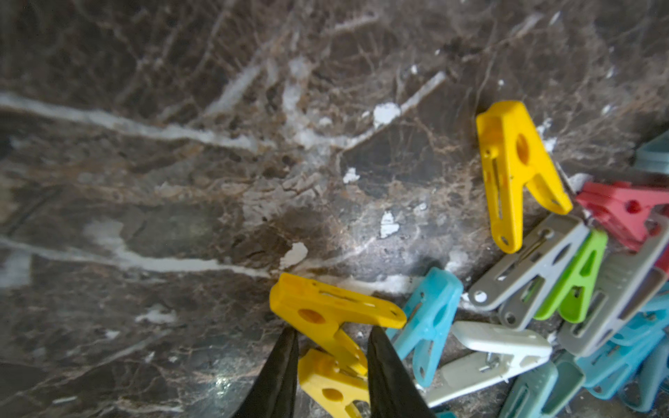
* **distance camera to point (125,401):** 9.4 centimetres
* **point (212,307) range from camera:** 8.9 centimetres
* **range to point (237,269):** 8.7 centimetres
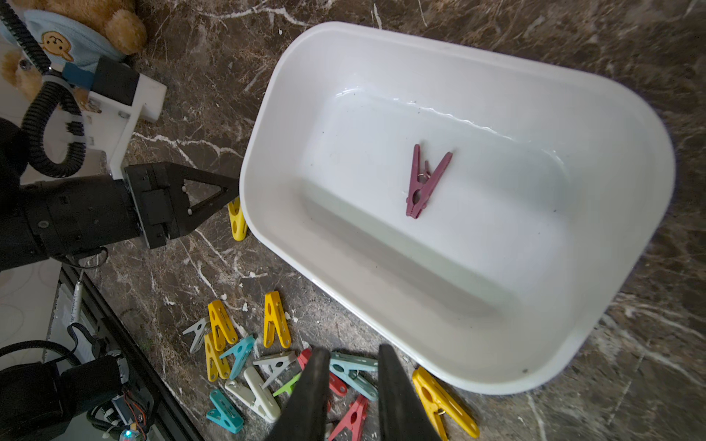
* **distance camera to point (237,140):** 30.8 centimetres
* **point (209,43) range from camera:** 33.5 centimetres
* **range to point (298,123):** 22.7 centimetres
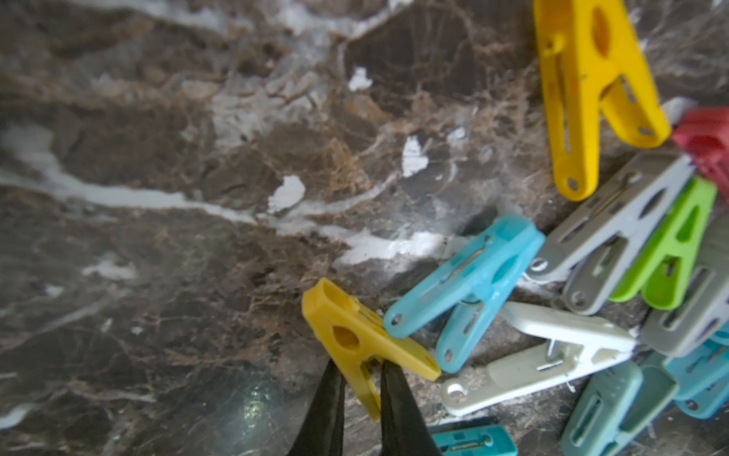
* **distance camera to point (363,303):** 8.9 centimetres
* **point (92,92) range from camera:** 6.0 centimetres
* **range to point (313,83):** 6.7 centimetres
